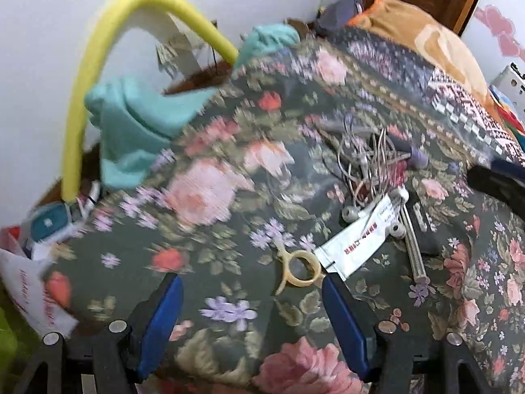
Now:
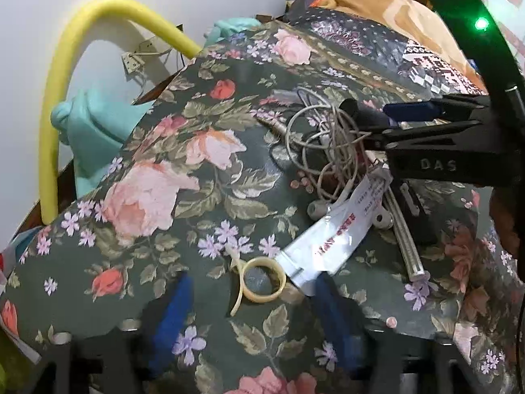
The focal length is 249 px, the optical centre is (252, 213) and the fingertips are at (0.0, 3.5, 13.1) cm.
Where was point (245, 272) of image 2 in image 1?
[289, 261]
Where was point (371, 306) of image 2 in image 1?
[383, 297]
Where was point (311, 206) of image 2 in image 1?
[346, 210]
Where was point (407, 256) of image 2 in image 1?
[414, 262]
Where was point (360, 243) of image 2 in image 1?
[379, 247]
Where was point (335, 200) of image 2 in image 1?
[364, 209]
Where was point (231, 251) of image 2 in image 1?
[277, 244]
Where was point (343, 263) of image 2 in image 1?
[364, 262]
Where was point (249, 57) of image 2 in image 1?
[293, 73]
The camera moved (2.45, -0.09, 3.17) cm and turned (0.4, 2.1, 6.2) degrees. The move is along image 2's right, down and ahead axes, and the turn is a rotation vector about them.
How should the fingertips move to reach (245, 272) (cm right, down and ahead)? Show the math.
In image 1: (289, 261)
Lens distortion: small
Corrected for the turn = (289, 261) rotated by (-0.4, -2.1, -6.2) degrees = (285, 259)
Disparity in x = 285 - 245 = 40 px
Pixels from centre = 285 - 252 = 33 px
Depth = (focal length * move right - pixels from centre * move ahead) / disparity = (249 * 2.45 - 33 * 3.17) / 40 = (610.05 - 104.61) / 40 = 505.44 / 40 = 12.6 cm
Right of the camera = (x - centre x) * depth / focal length = (245 - 252) * 12.6 / 249 = -0.4 cm
Down from the camera = (y - centre y) * depth / focal length = (272 - 213) * 12.6 / 249 = 3.0 cm
From the fingertips = (right, down, depth) - fingertips = (-0.4, 3.0, 12.6) - (0.0, 3.5, 13.1) = (-0.4, -0.5, -0.5) cm
Is that point where the fingertips would close? yes
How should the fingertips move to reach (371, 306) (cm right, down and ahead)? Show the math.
In image 1: (383, 297)
Lens distortion: significant, but it mostly cancels in the depth
Corrected for the turn = (383, 297) rotated by (-0.4, -2.1, -6.2) degrees = (380, 283)
Disparity in y = 283 - 306 = -23 px
Pixels from centre = 283 - 213 = 70 px
Depth = (focal length * move down - pixels from centre * move ahead) / disparity = (249 * (-0.09) - 70 * 3.17) / (-23) = (-22.41 - 221.9) / (-23) = -244.31 / (-23) = 10.6 cm
Right of the camera: about 5.8 cm
Down from the camera: about 4.5 cm
From the fingertips = (right, down, depth) - fingertips = (5.8, 4.5, 10.6) - (0.0, 3.5, 13.1) = (5.8, 1.0, -2.5) cm
Is that point where the fingertips would close? no
